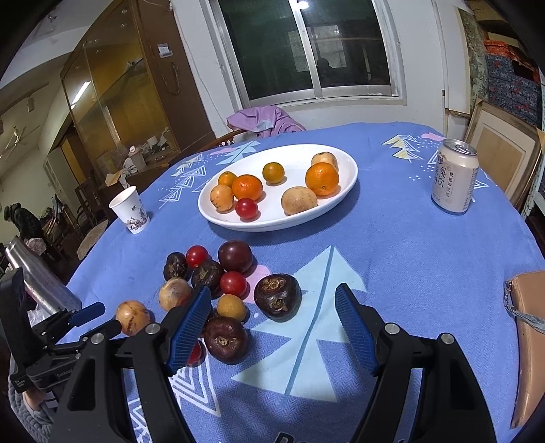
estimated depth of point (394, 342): 6.4 centimeters
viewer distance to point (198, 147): 126.9 centimeters
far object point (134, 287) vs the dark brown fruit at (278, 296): Point (134, 287)
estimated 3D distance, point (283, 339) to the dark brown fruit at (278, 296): 3.9 centimeters
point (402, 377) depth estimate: 4.7 centimeters
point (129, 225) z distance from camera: 36.6 centimeters
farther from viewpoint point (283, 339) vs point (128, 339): Point (283, 339)
